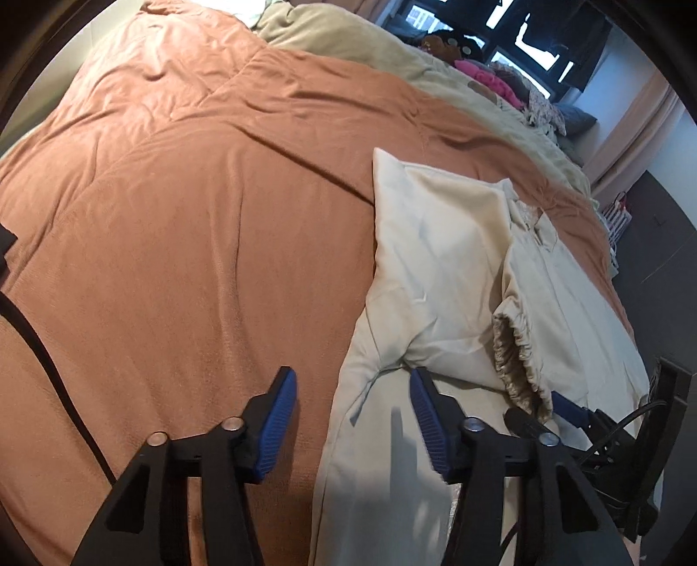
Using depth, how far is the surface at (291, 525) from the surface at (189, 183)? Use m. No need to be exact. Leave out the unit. 0.26
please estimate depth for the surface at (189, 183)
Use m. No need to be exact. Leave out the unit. 0.19
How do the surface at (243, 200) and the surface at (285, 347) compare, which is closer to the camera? surface at (285, 347)
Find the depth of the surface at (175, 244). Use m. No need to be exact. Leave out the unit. 0.15
